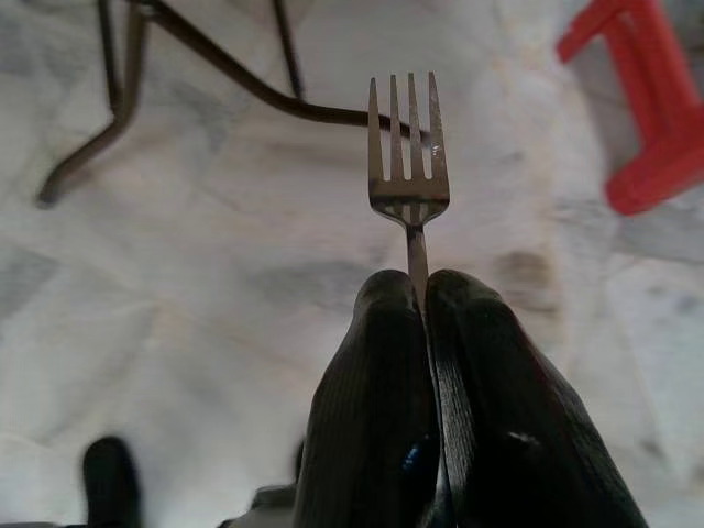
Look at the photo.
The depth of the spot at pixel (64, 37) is 868 millimetres.
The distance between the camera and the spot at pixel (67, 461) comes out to 634 millimetres.
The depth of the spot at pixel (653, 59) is 636 millimetres.
